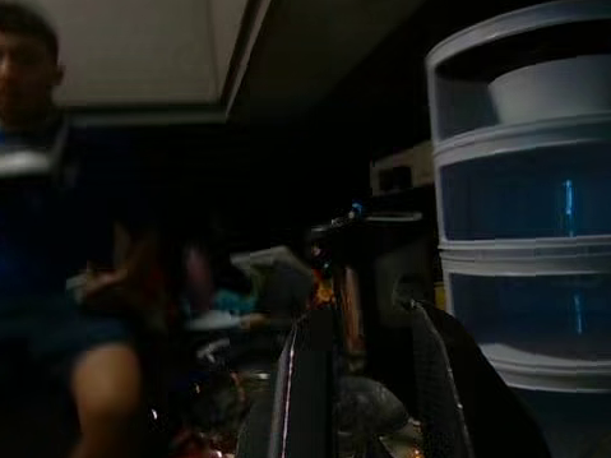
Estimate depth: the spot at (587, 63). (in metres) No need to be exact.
0.44
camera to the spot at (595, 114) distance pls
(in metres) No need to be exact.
0.43
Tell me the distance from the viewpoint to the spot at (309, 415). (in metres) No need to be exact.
0.07
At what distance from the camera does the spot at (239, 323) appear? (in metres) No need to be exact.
1.24
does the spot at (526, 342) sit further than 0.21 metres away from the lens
yes
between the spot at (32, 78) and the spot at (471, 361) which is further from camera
spot at (32, 78)
